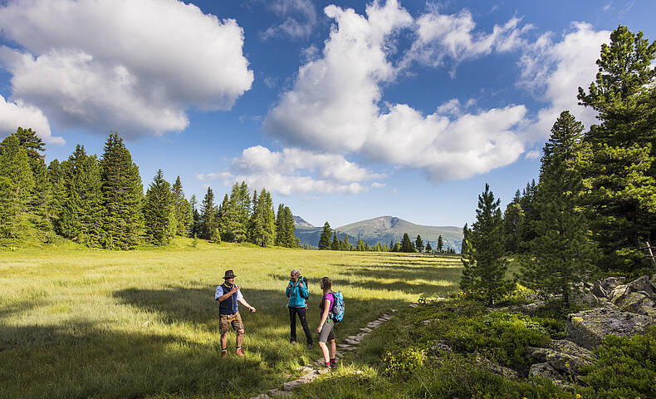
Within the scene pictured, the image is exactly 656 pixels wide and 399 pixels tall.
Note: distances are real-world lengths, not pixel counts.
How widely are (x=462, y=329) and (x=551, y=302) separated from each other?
14.0ft

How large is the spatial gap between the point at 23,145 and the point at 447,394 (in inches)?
3405

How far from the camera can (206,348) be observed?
6961 millimetres

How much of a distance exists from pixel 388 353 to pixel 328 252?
6611 cm

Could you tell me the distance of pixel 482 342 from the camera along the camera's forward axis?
6.51 meters

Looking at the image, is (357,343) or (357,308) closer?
(357,343)

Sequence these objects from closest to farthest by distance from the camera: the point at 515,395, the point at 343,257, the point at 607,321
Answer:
the point at 515,395 < the point at 607,321 < the point at 343,257

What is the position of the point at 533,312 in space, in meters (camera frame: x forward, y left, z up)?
(9.18, -7.67, -4.20)

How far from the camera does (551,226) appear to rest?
9.66 metres

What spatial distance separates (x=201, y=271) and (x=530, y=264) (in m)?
24.9

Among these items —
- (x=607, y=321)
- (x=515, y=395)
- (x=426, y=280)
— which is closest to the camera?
(x=515, y=395)

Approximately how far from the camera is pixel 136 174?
54.7 metres

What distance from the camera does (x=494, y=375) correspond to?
15.2ft

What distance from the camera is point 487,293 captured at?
463 inches

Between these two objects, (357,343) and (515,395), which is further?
(357,343)

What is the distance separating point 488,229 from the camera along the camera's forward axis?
40.6ft

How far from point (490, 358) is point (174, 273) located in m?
23.7

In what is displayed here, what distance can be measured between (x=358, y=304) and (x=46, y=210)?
59084 mm

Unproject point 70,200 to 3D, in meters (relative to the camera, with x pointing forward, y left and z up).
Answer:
(41.19, 43.19, -0.21)

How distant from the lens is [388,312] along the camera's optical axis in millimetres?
12445

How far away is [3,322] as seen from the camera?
870 centimetres

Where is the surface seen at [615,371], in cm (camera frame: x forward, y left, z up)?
(398, -466, -277)

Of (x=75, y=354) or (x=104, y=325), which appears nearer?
(x=75, y=354)
